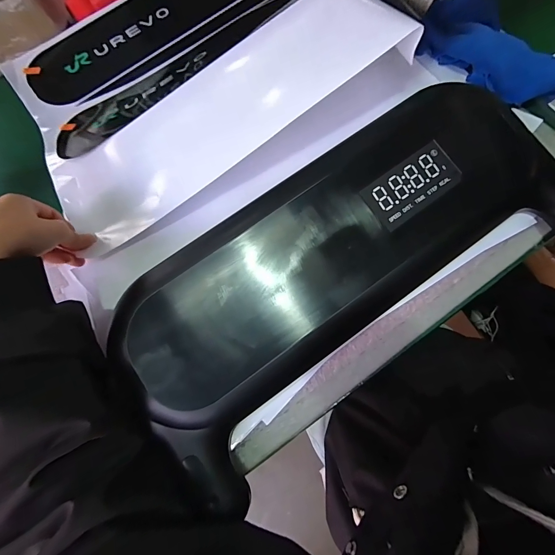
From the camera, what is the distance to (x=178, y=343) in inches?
11.90

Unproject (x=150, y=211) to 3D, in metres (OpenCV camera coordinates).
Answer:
(-0.134, -0.072, 0.360)

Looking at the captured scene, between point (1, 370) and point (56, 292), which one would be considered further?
point (56, 292)

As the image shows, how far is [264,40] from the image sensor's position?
1.115 feet

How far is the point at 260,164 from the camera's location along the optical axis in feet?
1.138

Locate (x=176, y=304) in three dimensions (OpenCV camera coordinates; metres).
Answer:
(-0.089, 0.023, 0.307)

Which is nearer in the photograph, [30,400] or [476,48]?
[30,400]

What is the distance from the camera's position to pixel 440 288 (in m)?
0.326

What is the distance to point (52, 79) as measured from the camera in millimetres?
458

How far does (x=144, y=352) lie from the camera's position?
11.86 inches

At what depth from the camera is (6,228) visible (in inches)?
11.06

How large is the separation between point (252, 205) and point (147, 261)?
11.8 centimetres

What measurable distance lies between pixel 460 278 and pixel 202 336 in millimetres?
260

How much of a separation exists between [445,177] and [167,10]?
0.456 meters

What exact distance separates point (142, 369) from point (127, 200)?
0.184 meters

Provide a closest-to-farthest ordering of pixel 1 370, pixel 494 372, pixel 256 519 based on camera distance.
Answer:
pixel 1 370 < pixel 494 372 < pixel 256 519

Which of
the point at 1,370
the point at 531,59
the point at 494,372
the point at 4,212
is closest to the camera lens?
the point at 1,370

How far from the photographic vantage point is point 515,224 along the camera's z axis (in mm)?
332

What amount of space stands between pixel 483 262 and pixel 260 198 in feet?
0.790

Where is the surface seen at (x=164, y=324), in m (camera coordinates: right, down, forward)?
(-0.099, 0.040, 0.306)

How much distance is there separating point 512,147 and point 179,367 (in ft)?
1.274

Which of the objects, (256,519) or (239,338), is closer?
(239,338)

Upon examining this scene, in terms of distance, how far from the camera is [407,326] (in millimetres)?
329
